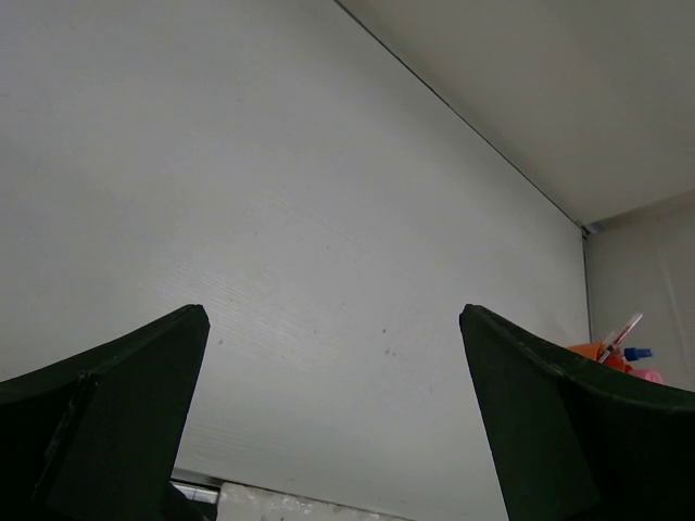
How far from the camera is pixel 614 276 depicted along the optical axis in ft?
3.350

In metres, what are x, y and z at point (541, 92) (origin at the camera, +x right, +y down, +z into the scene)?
(0.352, -0.321, 0.776)

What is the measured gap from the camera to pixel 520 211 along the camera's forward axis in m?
0.874

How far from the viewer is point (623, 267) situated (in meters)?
1.014

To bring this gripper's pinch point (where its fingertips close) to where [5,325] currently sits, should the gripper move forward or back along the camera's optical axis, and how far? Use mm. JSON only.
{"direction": "forward", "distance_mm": 169}

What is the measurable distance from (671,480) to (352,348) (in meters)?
0.463

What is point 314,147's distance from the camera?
564mm

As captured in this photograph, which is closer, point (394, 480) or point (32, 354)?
point (32, 354)

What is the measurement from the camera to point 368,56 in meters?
0.693

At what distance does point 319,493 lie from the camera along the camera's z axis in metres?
0.437

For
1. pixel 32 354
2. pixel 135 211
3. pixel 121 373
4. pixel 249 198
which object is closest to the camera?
pixel 121 373

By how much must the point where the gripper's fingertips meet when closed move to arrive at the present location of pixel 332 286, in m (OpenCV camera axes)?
(-0.016, 0.007, 0.371)

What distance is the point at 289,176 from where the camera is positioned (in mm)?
525

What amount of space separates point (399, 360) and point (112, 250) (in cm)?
35.6

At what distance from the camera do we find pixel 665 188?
912 millimetres

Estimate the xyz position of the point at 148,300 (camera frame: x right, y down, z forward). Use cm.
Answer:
(-18.5, 3.1, 38.6)

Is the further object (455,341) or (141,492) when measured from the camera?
(455,341)

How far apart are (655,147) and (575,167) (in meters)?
0.145

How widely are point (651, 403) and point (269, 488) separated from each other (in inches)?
16.35

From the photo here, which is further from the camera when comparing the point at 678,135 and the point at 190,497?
the point at 678,135

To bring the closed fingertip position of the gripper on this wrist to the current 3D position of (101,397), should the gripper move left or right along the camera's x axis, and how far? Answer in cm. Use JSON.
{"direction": "left", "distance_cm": 4.5}

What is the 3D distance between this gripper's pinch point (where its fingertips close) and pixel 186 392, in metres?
0.054

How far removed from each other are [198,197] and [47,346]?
0.194 m

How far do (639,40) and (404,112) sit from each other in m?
0.380

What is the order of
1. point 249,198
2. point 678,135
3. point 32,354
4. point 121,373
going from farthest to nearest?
point 678,135 → point 249,198 → point 32,354 → point 121,373

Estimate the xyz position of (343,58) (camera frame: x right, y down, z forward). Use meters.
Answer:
(-0.011, -0.322, 0.652)

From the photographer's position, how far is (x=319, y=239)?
52.7cm
